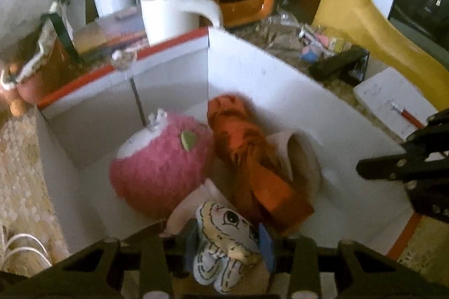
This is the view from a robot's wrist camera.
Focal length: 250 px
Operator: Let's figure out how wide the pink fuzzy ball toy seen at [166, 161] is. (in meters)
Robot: Maybe 0.09 m.
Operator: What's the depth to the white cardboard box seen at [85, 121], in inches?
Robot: It's about 9 in away.
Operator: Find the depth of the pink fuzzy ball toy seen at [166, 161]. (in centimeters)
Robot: The camera is 18 cm from the pink fuzzy ball toy seen at [166, 161].
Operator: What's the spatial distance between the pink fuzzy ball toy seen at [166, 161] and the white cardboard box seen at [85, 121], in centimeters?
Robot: approx 12 cm
